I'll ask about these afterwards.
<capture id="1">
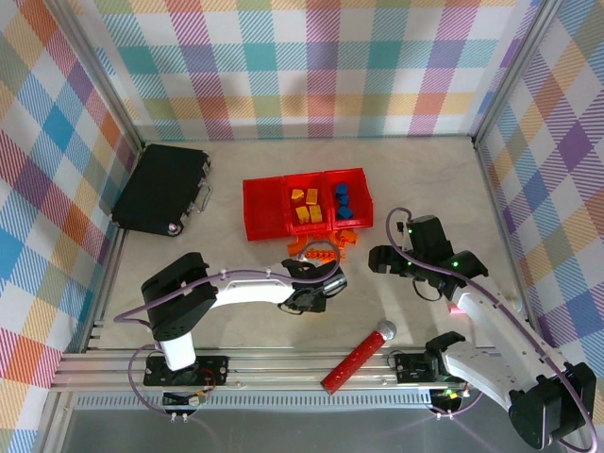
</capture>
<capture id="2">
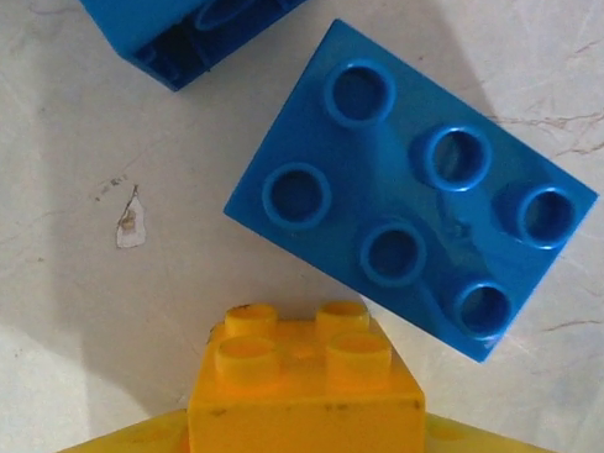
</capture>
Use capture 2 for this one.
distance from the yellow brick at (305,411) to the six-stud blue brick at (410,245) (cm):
2.8
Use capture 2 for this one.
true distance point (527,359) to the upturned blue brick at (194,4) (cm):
8.9
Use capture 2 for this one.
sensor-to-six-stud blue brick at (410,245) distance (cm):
6.9
